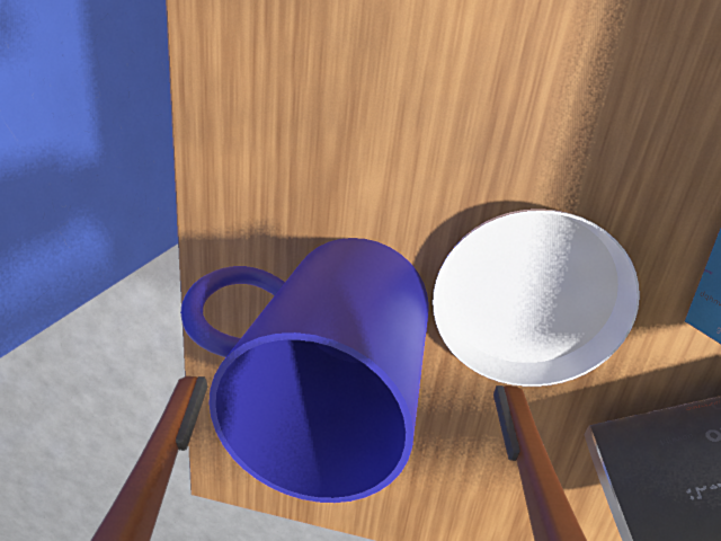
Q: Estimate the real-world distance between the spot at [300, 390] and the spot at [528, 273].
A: 0.144 m.
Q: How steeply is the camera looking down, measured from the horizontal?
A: 65°.
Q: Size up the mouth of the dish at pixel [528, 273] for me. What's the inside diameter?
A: 0.102 m.
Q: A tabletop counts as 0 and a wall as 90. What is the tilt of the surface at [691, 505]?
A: 30°.
